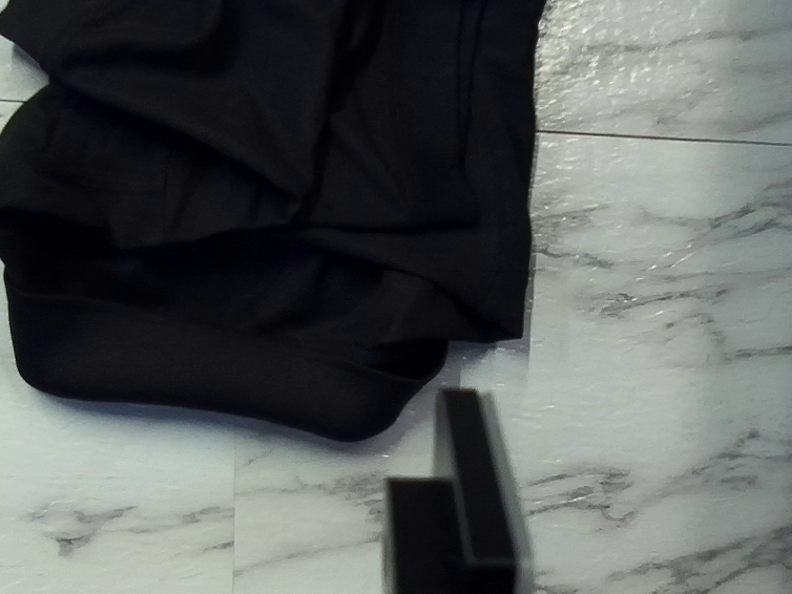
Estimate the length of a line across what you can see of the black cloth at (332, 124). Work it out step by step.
Physical span ~ 22.9 cm
Edge pixels: (46, 87), (531, 150)
Apparent span = sqrt((531 - 46)**2 + (150 - 87)**2) = 489 px
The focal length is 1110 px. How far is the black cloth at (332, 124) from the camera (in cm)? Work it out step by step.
Distance = focal length * physical span / apparent span = 1110 * 22.9 / 489 = 52.0 cm
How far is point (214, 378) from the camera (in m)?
0.508
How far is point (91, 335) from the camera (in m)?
0.495
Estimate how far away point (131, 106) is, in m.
0.478
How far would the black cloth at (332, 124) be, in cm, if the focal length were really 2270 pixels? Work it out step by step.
Distance = focal length * physical span / apparent span = 2270 * 22.9 / 489 = 106.3 cm
